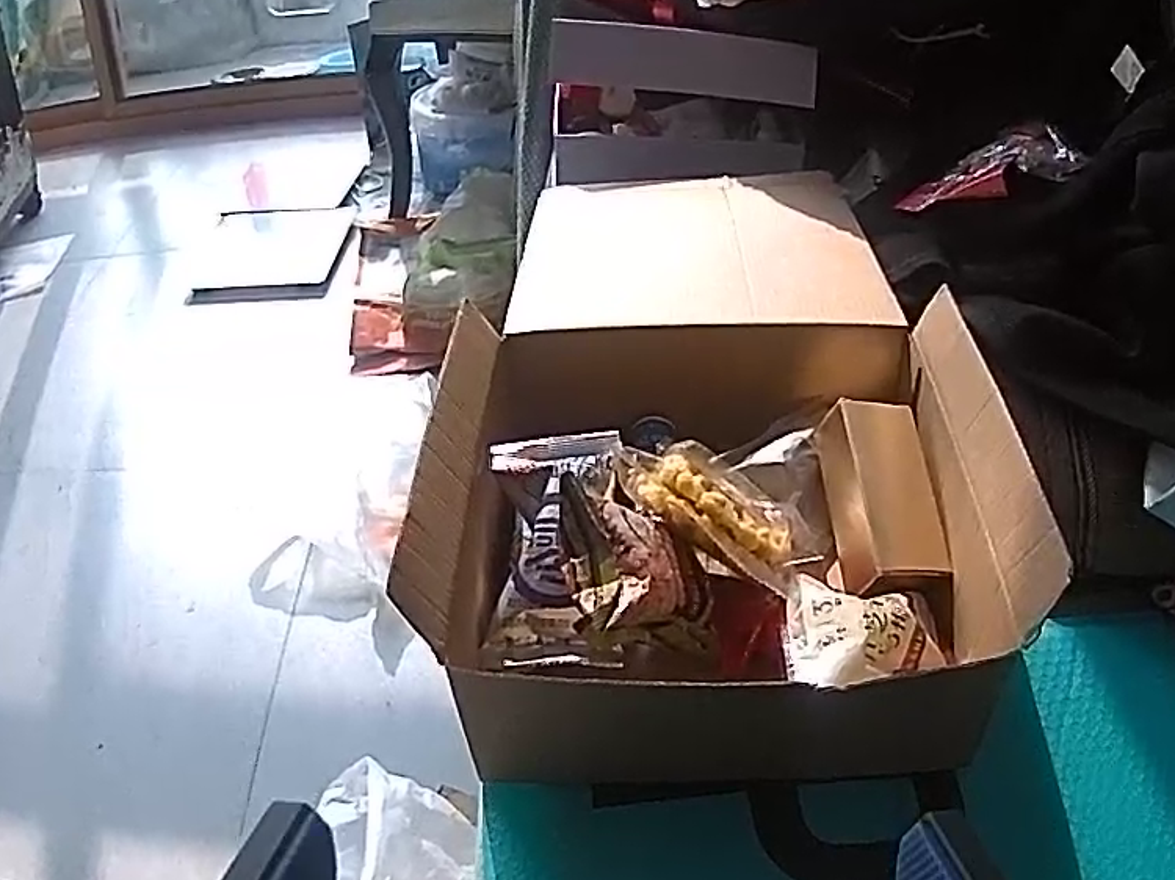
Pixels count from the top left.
<question>Suppose the robot wants the small brown carton at (887, 489) to leave its view as fast as possible. Should it rotate the camera right or left?</question>
<answer>Left.</answer>
<question>If the photo were rotated 180 degrees, which side would the small brown carton at (887, 489) end up on, left or right?</question>
<answer>Left.</answer>
